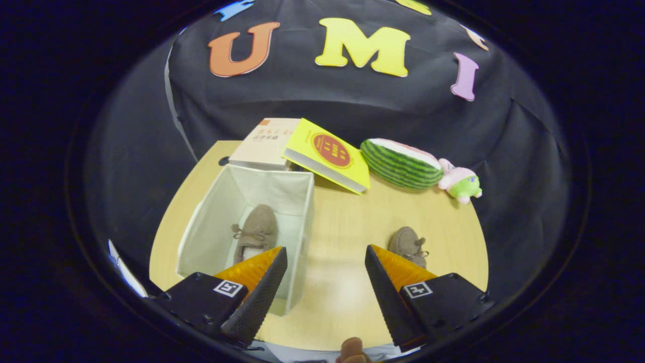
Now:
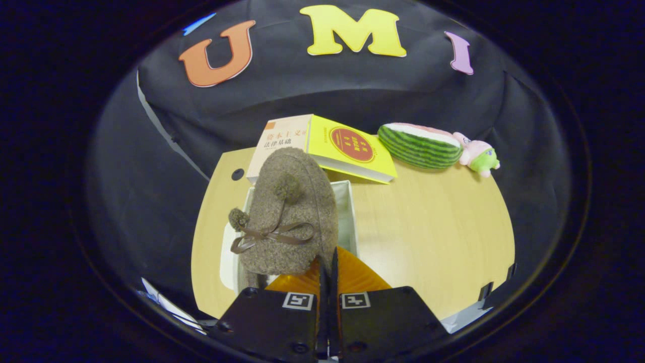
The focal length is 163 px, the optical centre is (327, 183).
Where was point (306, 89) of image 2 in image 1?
[306, 96]
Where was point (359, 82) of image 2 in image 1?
[355, 97]
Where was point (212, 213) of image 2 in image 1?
[188, 193]
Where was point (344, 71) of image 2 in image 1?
[344, 85]
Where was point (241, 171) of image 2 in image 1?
[227, 158]
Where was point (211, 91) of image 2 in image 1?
[224, 81]
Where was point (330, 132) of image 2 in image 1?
[313, 136]
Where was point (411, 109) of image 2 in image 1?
[402, 130]
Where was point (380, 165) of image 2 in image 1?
[354, 174]
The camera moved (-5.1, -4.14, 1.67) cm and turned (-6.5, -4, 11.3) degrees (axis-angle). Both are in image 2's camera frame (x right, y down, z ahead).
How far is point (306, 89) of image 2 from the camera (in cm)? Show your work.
Match in image 1: (306, 96)
Lens distortion: too large to triangulate
Depth: about 48.0 cm
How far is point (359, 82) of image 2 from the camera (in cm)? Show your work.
Match in image 1: (355, 97)
Lens distortion: too large to triangulate
Depth: about 46.2 cm
